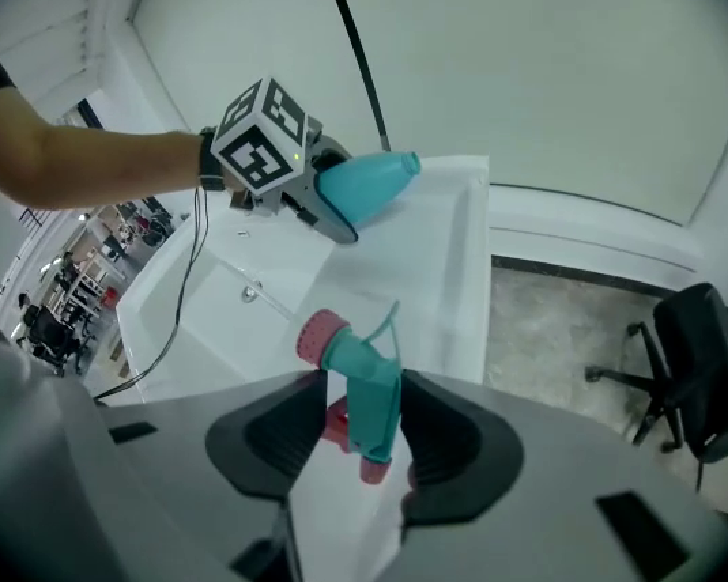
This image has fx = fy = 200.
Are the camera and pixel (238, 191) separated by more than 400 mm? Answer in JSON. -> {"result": false}
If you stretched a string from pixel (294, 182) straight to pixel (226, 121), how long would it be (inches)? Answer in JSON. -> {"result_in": 3.3}
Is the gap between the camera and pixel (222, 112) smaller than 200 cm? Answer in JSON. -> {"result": true}
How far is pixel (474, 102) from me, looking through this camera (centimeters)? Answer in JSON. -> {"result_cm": 55.5}
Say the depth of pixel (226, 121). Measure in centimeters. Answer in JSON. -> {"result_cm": 11.3}
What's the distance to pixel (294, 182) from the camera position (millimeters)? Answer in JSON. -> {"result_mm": 180}
